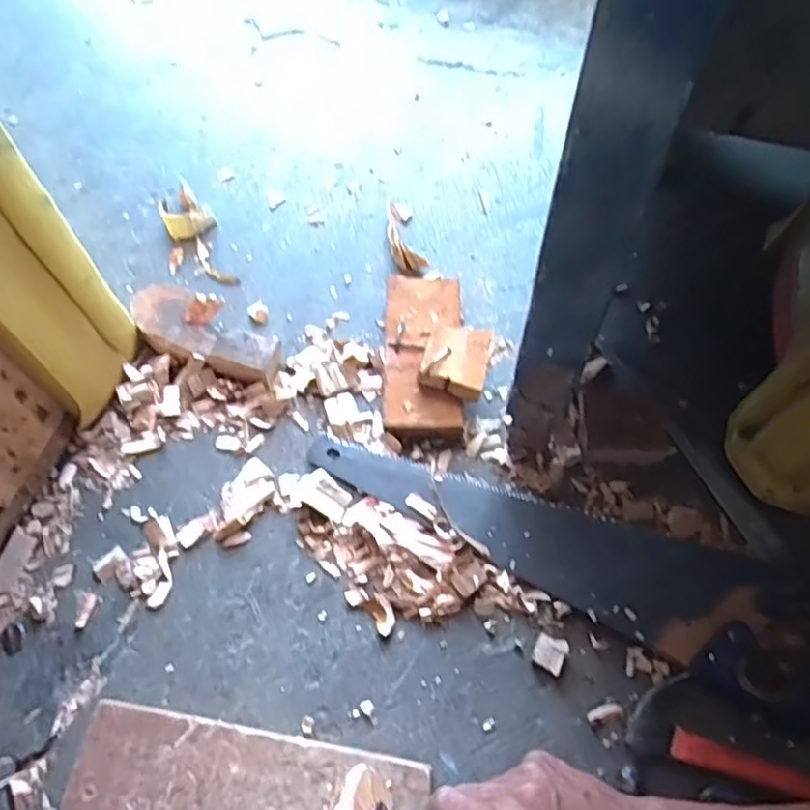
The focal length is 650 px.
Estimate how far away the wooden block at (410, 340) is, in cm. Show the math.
Opposite edges: (423, 277), (420, 436)
Actual size ~ 16.6 cm
Size in pixels = sqrt((423 - 420)**2 + (436 - 277)**2) = 159 px
Depth = focal length * actual size / size in pixels = 650 * 16.6 / 159 = 67.9 cm
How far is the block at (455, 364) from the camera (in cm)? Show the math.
Opposite edges: (477, 328), (461, 400)
Actual size ~ 7.3 cm
Size in pixels = sqrt((477 - 461)**2 + (400 - 328)**2) = 74 px
Depth = focal length * actual size / size in pixels = 650 * 7.3 / 74 = 64.1 cm
